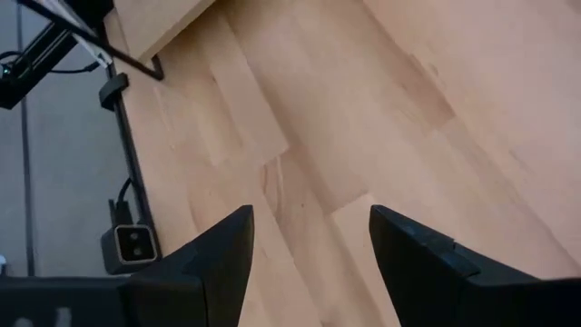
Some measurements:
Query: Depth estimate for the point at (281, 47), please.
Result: 33.4 cm
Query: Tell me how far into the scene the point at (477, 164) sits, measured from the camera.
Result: 23.0 cm
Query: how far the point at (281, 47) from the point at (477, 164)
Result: 22.9 cm
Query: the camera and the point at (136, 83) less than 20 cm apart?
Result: Nope
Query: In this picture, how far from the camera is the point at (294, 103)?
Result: 31.1 cm
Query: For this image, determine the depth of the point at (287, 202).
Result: 29.0 cm
